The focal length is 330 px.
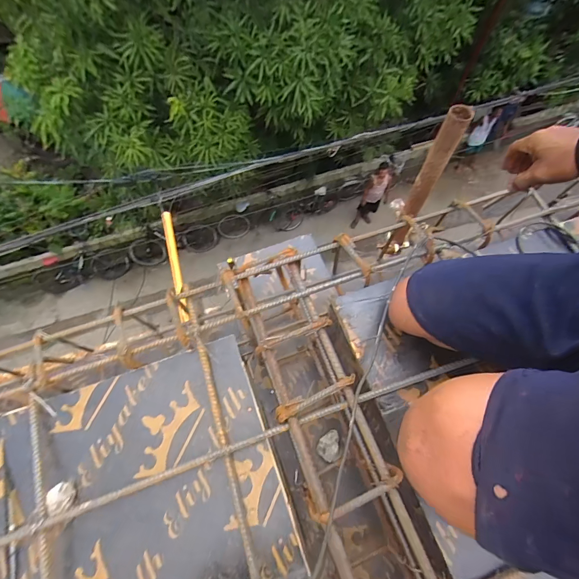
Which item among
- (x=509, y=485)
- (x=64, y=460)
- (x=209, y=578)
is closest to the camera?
(x=509, y=485)

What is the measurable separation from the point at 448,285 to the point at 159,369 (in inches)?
20.87

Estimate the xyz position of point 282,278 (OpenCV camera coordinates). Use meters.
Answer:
(-0.017, -0.031, 0.883)

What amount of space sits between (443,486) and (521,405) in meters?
0.079

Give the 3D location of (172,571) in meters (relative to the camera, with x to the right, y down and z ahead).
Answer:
(-0.182, 0.439, 0.515)

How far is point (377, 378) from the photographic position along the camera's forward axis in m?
0.619

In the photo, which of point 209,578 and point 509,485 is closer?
point 509,485

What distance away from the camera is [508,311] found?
17.17 inches

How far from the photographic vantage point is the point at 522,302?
0.425 metres

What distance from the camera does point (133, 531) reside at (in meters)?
0.537

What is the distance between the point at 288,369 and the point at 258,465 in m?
0.340

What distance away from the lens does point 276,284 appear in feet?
3.273

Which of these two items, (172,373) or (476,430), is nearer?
(476,430)

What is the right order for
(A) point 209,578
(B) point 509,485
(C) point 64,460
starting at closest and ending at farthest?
1. (B) point 509,485
2. (A) point 209,578
3. (C) point 64,460

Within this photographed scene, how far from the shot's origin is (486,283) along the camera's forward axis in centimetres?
46.6

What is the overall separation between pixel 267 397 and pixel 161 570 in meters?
0.409

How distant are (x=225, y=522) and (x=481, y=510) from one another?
0.463 metres

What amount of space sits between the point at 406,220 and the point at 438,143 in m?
0.190

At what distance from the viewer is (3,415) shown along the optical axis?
0.608 meters

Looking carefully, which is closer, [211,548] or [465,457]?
[465,457]

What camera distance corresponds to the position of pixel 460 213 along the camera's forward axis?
74.3cm

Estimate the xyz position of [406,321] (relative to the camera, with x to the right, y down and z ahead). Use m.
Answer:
(0.202, 0.056, 0.570)

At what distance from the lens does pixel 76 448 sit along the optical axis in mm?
593
